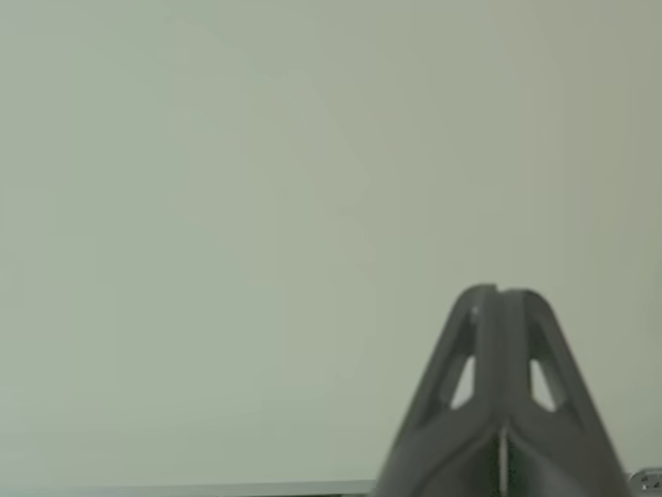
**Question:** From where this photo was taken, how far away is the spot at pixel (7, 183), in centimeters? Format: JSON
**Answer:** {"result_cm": 68.5}

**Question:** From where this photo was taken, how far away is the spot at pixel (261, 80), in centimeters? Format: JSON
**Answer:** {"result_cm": 62.4}

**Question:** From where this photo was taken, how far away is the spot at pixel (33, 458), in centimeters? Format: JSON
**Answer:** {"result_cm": 88.4}

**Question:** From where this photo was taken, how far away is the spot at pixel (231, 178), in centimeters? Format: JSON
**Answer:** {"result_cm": 67.3}

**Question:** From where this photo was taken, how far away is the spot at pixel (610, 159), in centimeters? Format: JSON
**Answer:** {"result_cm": 62.8}

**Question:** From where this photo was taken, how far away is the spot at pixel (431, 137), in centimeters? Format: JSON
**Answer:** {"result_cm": 63.9}

